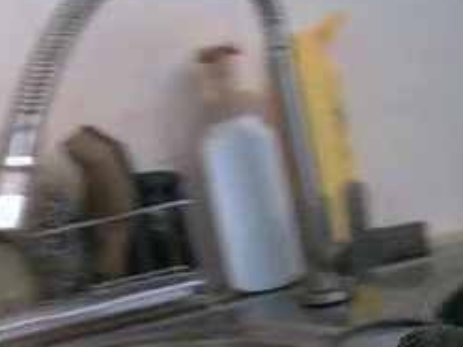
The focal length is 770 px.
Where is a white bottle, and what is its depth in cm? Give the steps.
Pixel: (241, 146)
Opposite edges: (218, 48), (268, 289)
Span in pixels = √((268 - 218)² + (289 - 48)²) = 246 px
True span ≈ 18.9 cm
Distance = focal length · true span / span in pixels = 770 · 18.9 / 246 = 59.2 cm
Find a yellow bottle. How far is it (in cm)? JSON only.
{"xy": [320, 77], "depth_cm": 59.1}
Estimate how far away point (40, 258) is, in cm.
58.1
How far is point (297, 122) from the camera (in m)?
0.53
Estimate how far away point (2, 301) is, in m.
0.60
